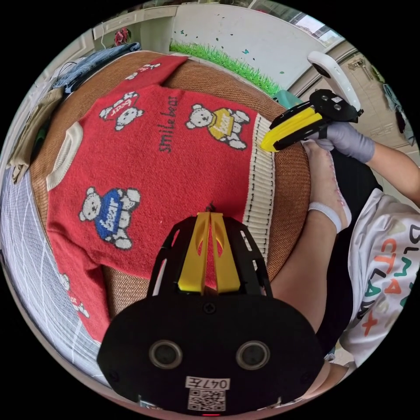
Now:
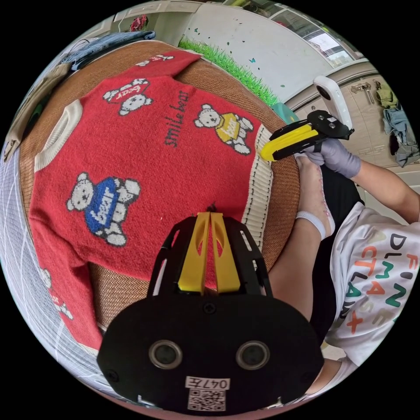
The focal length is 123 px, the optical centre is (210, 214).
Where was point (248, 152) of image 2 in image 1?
[244, 146]
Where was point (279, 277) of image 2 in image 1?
[289, 276]
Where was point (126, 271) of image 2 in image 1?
[134, 271]
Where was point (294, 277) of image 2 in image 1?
[305, 275]
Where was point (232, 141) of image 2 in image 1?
[226, 138]
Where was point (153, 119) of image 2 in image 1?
[146, 129]
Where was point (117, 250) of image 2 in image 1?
[124, 253]
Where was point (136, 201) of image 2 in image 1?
[138, 207]
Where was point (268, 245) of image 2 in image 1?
[277, 242]
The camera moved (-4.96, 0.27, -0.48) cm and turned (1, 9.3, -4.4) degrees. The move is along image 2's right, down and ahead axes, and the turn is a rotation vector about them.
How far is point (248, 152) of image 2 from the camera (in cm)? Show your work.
Match in image 1: (244, 146)
Lens distortion: too large to triangulate
Estimated depth ≈ 32.2 cm
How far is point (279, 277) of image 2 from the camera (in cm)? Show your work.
Match in image 1: (289, 276)
Lens distortion: too large to triangulate
Estimated depth ≈ 33.3 cm
